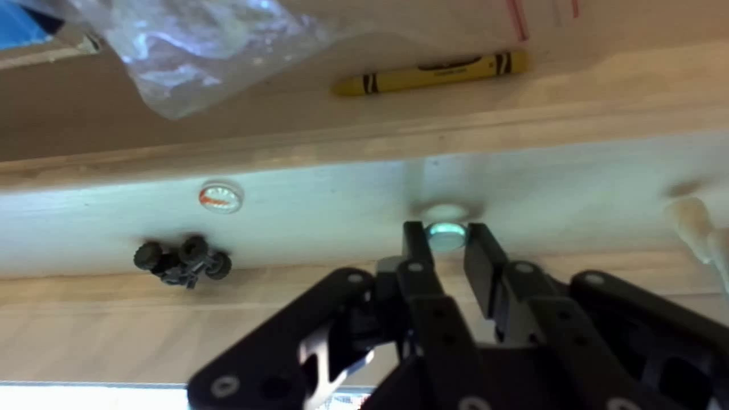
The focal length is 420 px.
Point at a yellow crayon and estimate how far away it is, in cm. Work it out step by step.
Position in the image: (504, 63)
Edge pixels: (332, 90), (526, 60)
Apparent size = √((526 − 332)² + (90 − 60)²) = 196 px
True size ≈ 8.9 cm
Distance from the camera = focal length × true size ÷ apparent size = 420 × 8.9 ÷ 196 = 19.1 cm
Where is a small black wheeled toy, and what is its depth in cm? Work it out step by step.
Position in the image: (178, 265)
Edge pixels: (180, 246), (185, 287)
Apparent size = √((185 − 180)² + (287 − 246)²) = 41 px
True size ≈ 2.0 cm
Distance from the camera = focal length × true size ÷ apparent size = 420 × 2.0 ÷ 41 = 20.5 cm
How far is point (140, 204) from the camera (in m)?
0.171
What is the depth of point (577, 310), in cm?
9.9
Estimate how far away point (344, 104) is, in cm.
20.3
